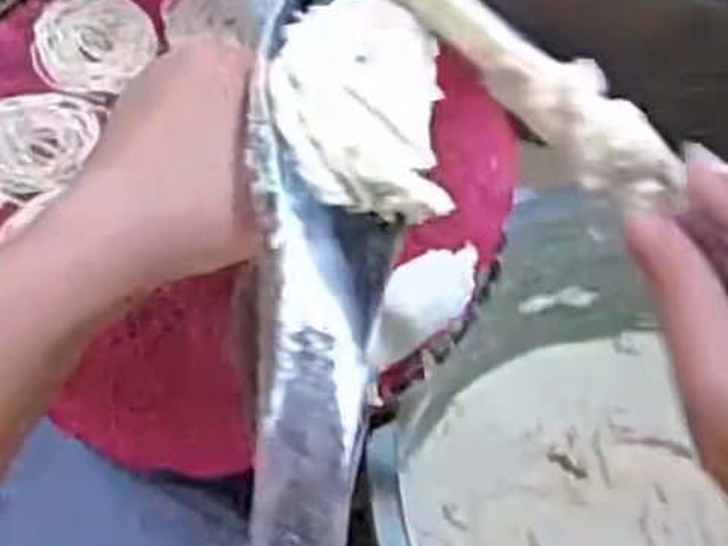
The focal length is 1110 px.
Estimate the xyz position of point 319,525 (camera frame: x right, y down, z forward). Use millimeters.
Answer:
(-12, 58, 265)

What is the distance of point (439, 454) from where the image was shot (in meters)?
0.725

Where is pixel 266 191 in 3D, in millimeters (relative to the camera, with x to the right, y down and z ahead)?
(-27, -22, 297)

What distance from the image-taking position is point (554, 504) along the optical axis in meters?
0.736

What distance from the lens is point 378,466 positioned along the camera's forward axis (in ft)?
1.838

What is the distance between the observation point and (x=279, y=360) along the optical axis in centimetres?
27.4

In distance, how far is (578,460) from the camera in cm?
74.1

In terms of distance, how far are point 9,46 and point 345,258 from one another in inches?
16.18

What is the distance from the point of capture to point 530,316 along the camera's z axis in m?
0.734

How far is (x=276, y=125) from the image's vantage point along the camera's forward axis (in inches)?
11.92

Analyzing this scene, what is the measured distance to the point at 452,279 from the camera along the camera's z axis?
1.611ft

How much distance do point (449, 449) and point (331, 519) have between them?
1.540 feet

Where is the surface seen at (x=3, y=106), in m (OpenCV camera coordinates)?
(-0.205, -0.094, 0.602)

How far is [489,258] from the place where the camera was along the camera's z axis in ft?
1.971
